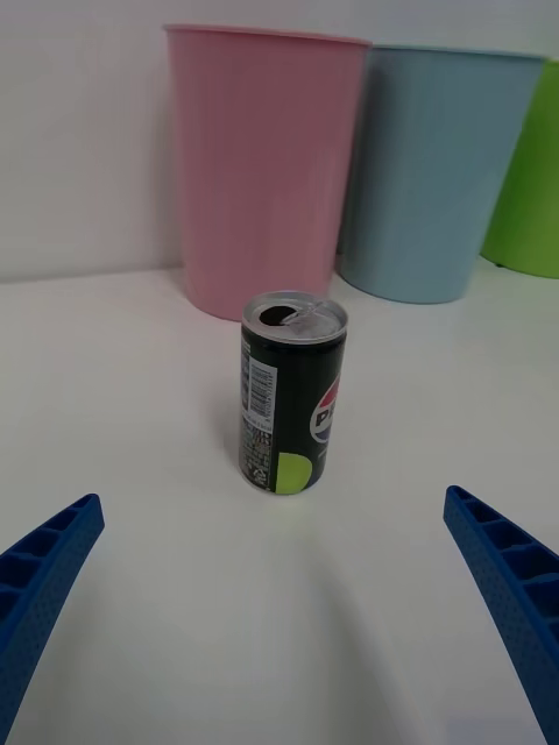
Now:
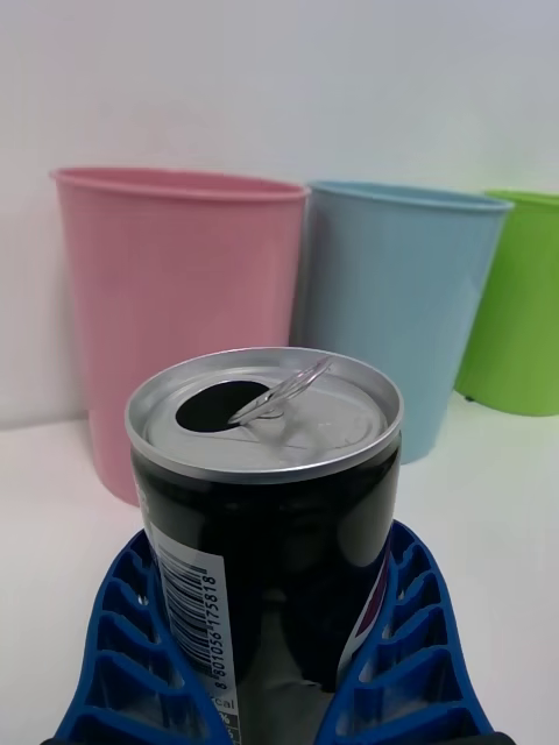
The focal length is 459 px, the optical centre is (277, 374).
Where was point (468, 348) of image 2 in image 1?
[504, 217]
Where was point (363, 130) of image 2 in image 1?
out of view
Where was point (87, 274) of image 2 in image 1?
[191, 112]
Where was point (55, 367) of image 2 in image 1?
[145, 221]
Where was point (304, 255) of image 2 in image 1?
[360, 114]
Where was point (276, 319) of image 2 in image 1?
[339, 158]
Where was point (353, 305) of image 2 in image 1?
[402, 154]
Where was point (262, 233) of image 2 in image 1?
[333, 72]
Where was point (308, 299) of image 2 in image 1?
[362, 155]
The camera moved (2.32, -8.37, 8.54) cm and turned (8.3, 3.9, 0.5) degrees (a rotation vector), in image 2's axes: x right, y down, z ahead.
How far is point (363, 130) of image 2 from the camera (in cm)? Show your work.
Match in image 1: out of view, so can't triangulate
Depth: about 43.3 cm
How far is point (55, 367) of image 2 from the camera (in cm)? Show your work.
Match in image 1: (145, 221)
Lens distortion: small
Without the rotation = (145, 221) rotated by (-8.3, -3.9, -0.5) degrees = (115, 291)
Disparity in y = 291 - 367 = -76 px
Pixels from centre = 291 - 374 = -83 px
Depth = (focal length * move down - pixels from centre * move ahead) / disparity = (459 * (-8.37) - (-83) * 8.54) / (-76) = (-3841.83 - (-708.82)) / (-76) = -3133.01 / (-76) = 41.2 cm
